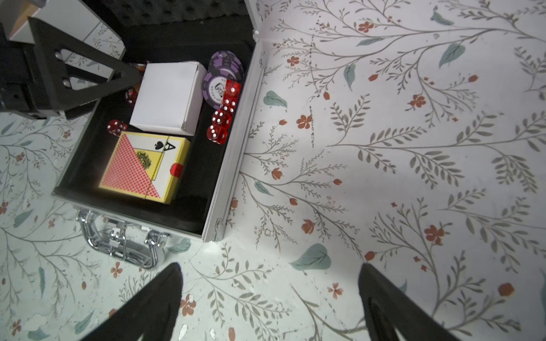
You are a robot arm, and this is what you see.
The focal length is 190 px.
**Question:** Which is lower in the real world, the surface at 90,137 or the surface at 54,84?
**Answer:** The surface at 90,137

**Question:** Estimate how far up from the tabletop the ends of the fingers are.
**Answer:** 7.9 centimeters

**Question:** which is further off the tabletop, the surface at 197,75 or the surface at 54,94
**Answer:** The surface at 54,94

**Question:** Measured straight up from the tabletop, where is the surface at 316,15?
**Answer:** 0.0 centimeters

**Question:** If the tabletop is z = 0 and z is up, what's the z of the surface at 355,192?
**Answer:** 0.0 centimeters

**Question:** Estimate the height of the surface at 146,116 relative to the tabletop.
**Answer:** 3.7 centimeters

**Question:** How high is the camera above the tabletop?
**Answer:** 18.3 centimeters

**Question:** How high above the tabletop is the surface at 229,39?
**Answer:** 2.9 centimeters

